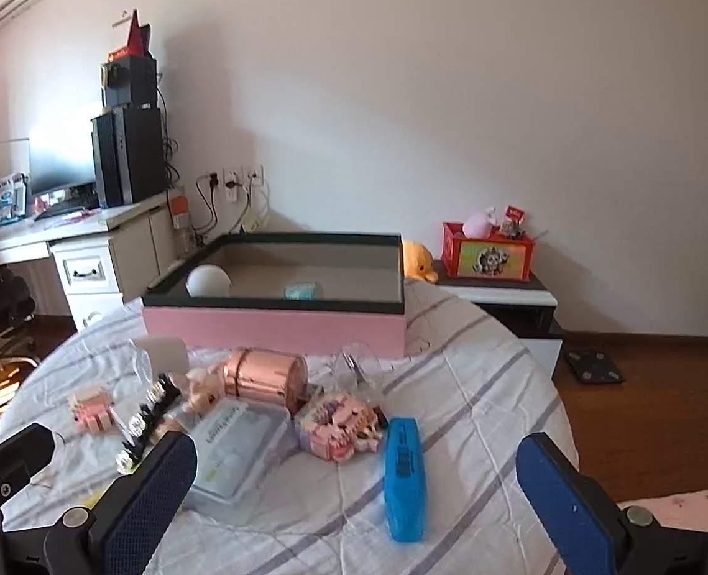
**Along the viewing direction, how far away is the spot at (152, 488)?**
about 7 centimetres

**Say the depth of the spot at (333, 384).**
about 33 centimetres

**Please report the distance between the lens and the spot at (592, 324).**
about 165 centimetres

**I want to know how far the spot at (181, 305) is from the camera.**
about 37 centimetres

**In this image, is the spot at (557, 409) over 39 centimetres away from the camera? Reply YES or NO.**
NO

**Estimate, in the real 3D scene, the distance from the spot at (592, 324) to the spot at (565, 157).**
about 83 centimetres

